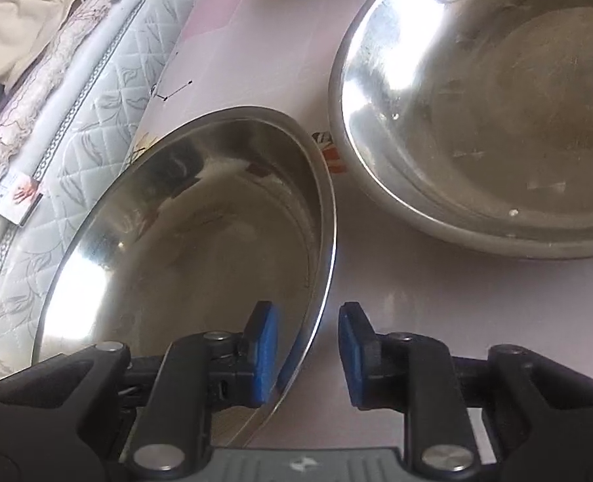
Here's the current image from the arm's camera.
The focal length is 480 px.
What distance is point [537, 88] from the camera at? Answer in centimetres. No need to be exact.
18
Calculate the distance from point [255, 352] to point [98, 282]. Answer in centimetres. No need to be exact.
16
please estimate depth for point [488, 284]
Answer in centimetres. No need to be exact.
16
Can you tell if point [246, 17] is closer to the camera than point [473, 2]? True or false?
False
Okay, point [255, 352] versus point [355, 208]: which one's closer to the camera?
point [255, 352]
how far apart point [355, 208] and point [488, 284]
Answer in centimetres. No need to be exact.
7
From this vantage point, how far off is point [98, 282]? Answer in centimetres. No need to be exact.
24
